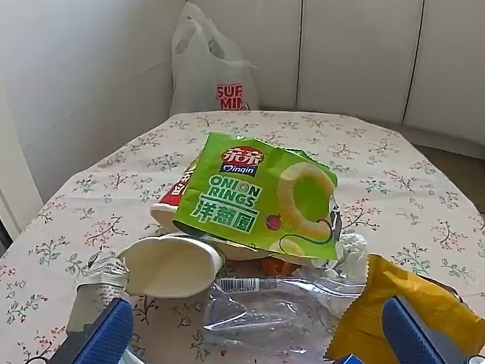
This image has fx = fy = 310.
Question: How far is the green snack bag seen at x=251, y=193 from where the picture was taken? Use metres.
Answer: 0.245 metres

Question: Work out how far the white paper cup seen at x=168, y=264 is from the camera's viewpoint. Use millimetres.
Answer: 214 millimetres

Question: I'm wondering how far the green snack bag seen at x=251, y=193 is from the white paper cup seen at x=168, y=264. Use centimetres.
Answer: 8.6 centimetres

